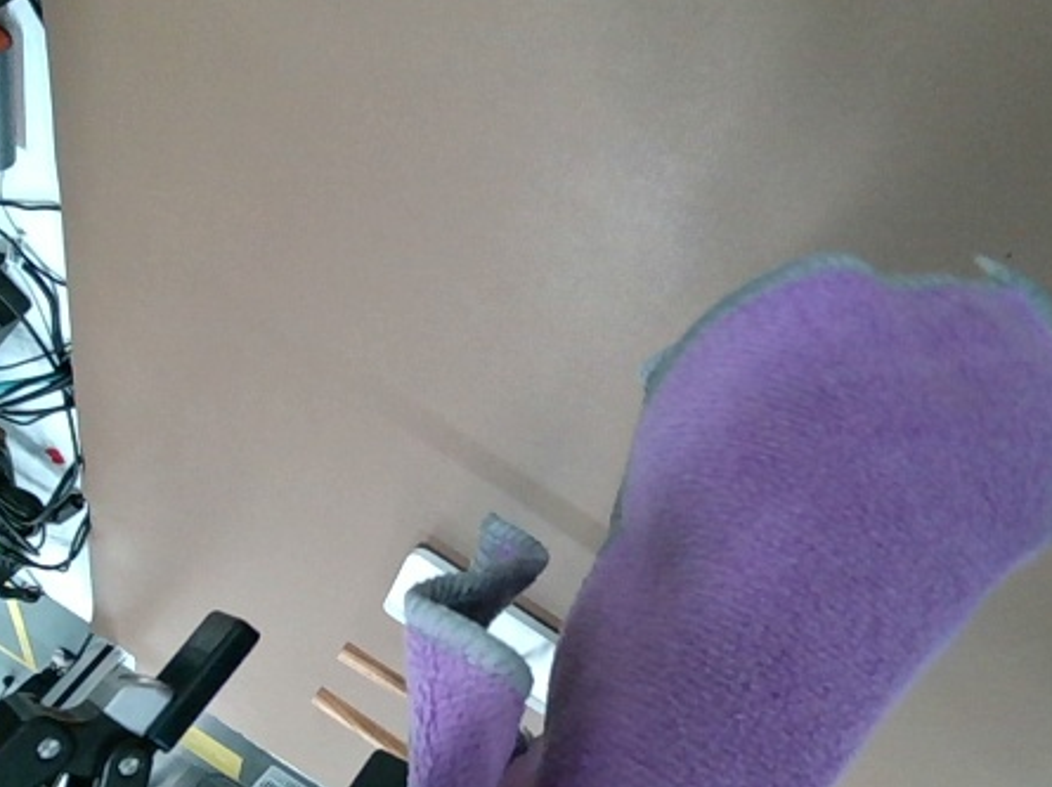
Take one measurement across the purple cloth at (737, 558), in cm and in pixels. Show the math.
True size ≈ 6.8 cm
Edge pixels: (628, 458), (893, 701)
Size in the image = √((893 − 628)² + (701 − 458)²) = 360 px
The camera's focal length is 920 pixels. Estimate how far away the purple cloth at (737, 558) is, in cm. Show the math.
Depth = focal length × true size / size in the image = 920 × 6.8 / 360 = 17.4 cm
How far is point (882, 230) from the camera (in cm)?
39.8
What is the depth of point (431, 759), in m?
0.138
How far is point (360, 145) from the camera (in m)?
0.490
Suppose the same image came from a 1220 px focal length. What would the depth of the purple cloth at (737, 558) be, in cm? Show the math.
Depth = focal length × true size / size in the image = 1220 × 6.8 / 360 = 23.0 cm
